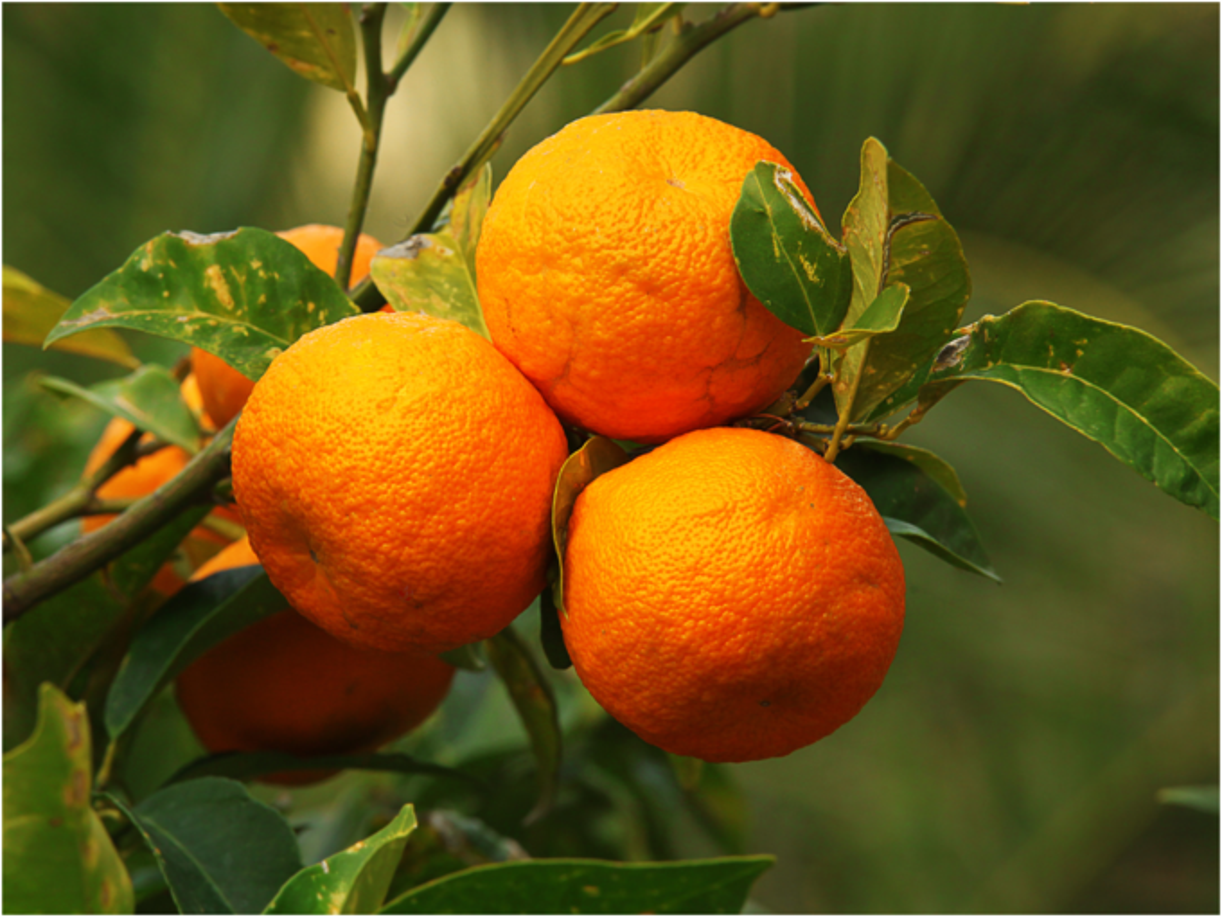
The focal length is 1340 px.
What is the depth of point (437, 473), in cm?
26.9
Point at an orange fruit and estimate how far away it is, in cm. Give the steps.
Position in the image: (730, 594)
Opposite edges: (565, 554), (895, 641)
Size in pixels = √((895 − 565)² + (641 − 554)²) = 341 px
Real size ≈ 6.8 cm
Distance = focal length × real size / size in pixels = 1340 × 6.8 / 341 = 26.7 cm
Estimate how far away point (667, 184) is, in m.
0.275
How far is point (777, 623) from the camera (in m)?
0.260
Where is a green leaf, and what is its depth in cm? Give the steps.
Position in the image: (216, 297)
Opposite edges: (76, 301), (356, 308)
Size in pixels = √((356 − 76)² + (308 − 301)²) = 280 px
Real size ≈ 6.8 cm
Distance = focal length × real size / size in pixels = 1340 × 6.8 / 280 = 32.5 cm
